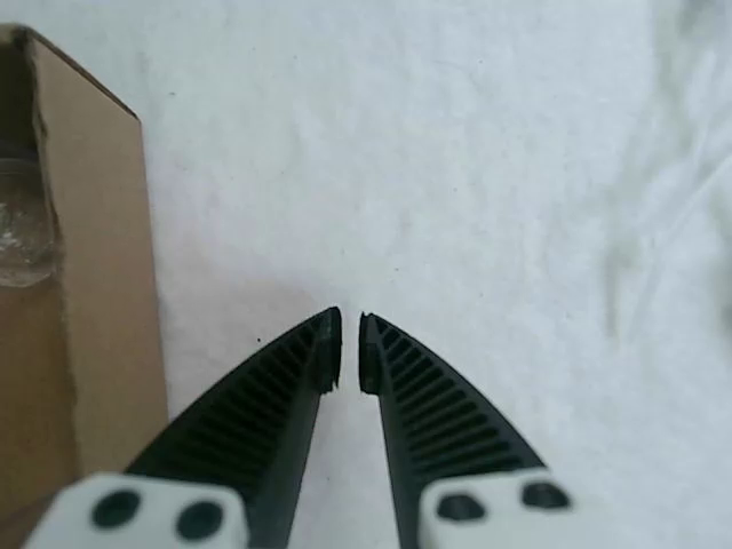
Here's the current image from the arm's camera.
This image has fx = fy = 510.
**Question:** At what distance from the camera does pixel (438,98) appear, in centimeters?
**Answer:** 16.5 cm or so.

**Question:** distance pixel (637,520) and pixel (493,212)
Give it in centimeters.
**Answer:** It comes to 10.2 cm.

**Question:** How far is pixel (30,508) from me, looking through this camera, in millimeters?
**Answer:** Pixel (30,508) sits about 149 mm away.

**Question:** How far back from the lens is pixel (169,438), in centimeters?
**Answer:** 9.0 cm, roughly.

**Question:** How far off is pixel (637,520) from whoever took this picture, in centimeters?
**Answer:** I'd estimate 15.4 cm.

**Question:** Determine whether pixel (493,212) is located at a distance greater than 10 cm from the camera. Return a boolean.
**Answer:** true

